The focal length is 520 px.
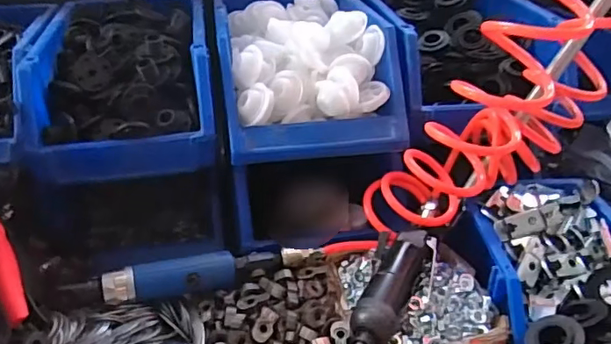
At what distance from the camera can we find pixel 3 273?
0.451m

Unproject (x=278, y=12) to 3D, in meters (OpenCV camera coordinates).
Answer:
(-0.038, -0.222, 0.736)

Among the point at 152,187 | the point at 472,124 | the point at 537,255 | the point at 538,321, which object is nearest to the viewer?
the point at 538,321

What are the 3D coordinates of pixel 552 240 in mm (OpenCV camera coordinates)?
(250, 70, 548)

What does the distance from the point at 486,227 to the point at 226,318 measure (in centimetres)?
28.5

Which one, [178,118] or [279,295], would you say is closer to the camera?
[279,295]

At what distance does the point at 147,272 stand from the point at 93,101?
21.7 centimetres

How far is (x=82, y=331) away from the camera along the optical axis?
445 mm

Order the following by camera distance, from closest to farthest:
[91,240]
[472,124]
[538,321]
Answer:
[538,321], [472,124], [91,240]

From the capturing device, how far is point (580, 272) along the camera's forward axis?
0.525 metres

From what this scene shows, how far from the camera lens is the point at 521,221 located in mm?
558

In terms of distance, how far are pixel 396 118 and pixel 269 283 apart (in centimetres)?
22.9

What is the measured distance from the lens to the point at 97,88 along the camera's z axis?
589 mm

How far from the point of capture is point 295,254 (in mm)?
533

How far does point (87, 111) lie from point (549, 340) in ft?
1.674

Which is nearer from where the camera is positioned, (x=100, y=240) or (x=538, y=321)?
(x=538, y=321)

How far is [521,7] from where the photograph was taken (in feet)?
2.436

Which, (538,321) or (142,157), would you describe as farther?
(142,157)

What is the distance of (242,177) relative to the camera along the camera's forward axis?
1.965 feet

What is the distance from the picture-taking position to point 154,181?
2.599ft

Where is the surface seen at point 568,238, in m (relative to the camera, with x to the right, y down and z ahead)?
(0.261, 0.066, 0.538)

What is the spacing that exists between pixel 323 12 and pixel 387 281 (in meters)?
0.440

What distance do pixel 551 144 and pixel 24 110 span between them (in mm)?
544
